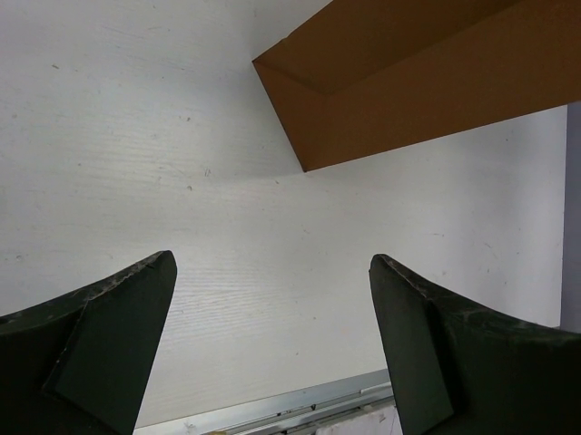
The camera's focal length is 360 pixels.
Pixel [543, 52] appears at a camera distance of six inches.
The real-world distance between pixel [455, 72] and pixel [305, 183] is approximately seven inches.
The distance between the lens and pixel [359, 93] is ten inches.
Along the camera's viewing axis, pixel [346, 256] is fifteen inches out.
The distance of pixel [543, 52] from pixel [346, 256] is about ten inches.
